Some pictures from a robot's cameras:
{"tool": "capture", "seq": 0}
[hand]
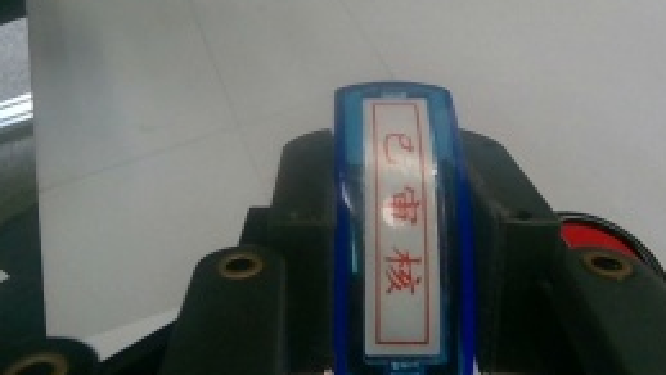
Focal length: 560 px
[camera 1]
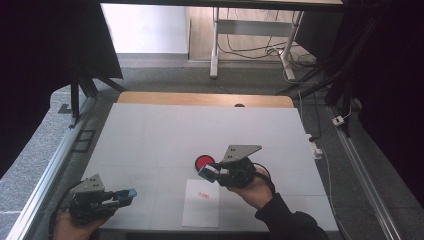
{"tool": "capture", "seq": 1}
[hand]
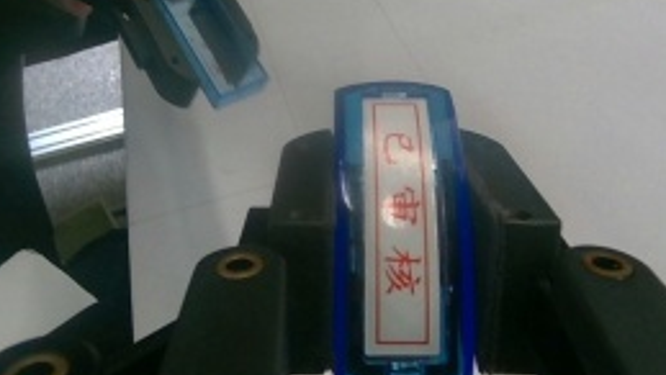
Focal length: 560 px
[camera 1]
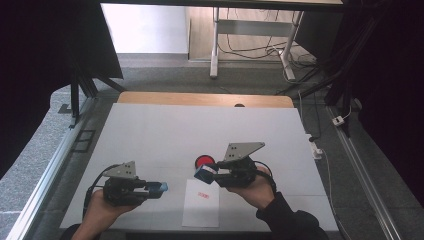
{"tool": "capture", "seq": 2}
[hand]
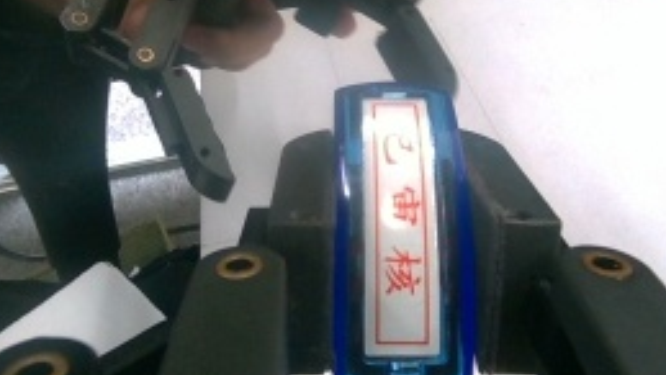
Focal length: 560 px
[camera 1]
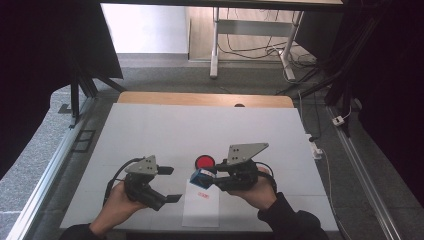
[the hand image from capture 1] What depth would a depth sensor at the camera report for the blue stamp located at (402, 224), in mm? 81
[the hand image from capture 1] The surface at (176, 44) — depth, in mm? 197
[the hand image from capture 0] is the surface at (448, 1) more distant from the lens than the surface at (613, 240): yes
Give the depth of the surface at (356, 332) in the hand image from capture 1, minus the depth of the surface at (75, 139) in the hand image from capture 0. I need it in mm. -224
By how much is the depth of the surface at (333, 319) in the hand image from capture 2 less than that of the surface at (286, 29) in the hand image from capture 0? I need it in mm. 266
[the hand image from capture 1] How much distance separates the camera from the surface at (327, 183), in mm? 86
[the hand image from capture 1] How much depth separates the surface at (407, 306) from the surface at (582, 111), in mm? 258
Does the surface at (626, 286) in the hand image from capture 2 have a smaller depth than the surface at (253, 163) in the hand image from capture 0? yes
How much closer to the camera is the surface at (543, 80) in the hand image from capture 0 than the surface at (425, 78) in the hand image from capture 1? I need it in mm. 57
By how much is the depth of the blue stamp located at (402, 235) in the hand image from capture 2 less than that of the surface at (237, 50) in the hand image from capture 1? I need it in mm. 120
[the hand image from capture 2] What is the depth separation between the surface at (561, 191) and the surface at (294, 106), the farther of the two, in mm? 75
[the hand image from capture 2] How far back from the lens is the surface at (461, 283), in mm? 84
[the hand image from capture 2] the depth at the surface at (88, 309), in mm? 335
